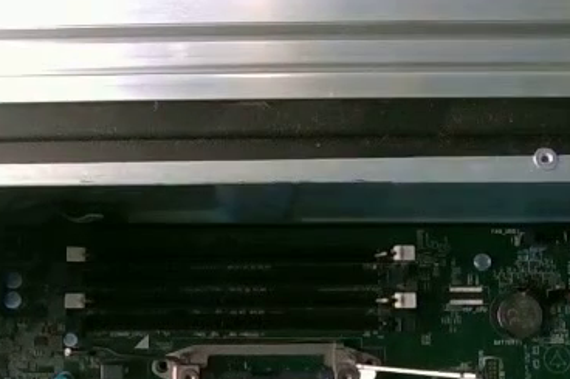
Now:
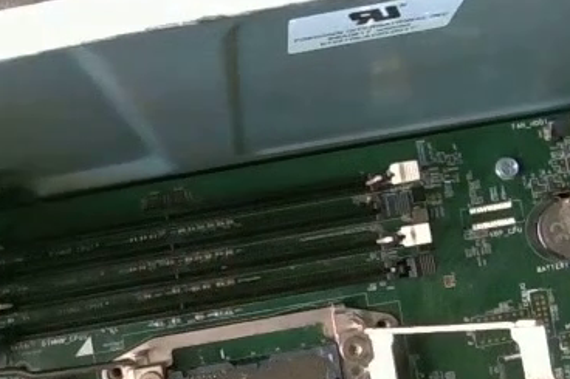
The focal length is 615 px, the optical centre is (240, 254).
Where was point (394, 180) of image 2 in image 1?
[395, 257]
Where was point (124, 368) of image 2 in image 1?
[170, 363]
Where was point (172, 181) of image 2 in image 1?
[230, 229]
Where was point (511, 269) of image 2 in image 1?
[474, 338]
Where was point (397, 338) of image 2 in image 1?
[378, 374]
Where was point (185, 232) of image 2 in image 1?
[233, 269]
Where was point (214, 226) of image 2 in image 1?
[255, 268]
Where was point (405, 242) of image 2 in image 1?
[396, 304]
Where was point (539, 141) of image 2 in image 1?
[510, 245]
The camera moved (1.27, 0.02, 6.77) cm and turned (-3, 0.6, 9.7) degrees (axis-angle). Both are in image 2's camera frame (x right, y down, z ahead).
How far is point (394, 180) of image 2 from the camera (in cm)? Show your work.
In image 1: (395, 257)
Lens distortion: small
Without the rotation = (395, 257) rotated by (3, -0.6, -9.7) degrees = (384, 199)
Parallax in y = 199 - 180 = 19 px
Pixels from centre = 199 - 254 = -55 px
Depth = (focal length · move down - pixels from centre · move ahead) / parallax = (615 · 0.02 - (-55) · 6.77) / 19 = (12.3 - (-372.35)) / 19 = 384.65 / 19 = 20.2 cm
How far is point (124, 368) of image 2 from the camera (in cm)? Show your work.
In image 1: (170, 363)
Lens distortion: small
Without the rotation = (170, 363) rotated by (3, -0.6, -9.7) degrees = (181, 341)
Parallax in x = 181 - 124 = 57 px
Pixels from centre = 181 - 240 = -59 px
Depth = (focal length · move right - pixels from centre · move ahead) / parallax = (615 · 1.27 - (-59) · 6.77) / 57 = (781.05 - (-399.43)) / 57 = 1180.48 / 57 = 20.7 cm
